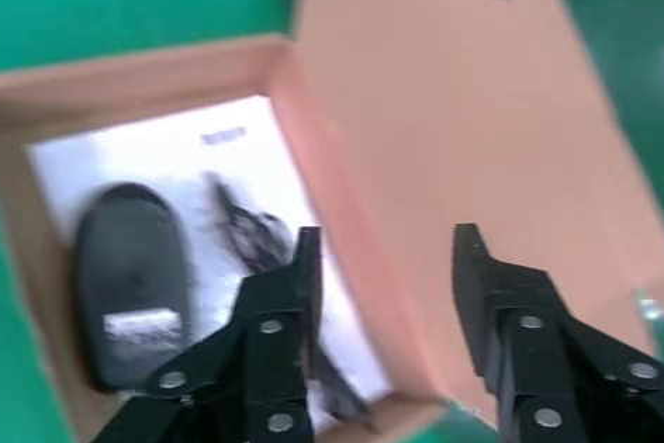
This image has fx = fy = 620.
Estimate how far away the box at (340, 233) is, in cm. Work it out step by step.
True size ~ 25.1 cm
Edge pixels: (271, 34), (410, 435)
Size in pixels = sqrt((410 - 271)**2 + (435 - 34)**2) = 424 px
Distance from the camera = focal length * true size / size in pixels = 620 * 25.1 / 424 = 36.7 cm
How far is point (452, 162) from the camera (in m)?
0.39
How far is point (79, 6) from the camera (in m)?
0.38
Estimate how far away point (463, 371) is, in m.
0.36
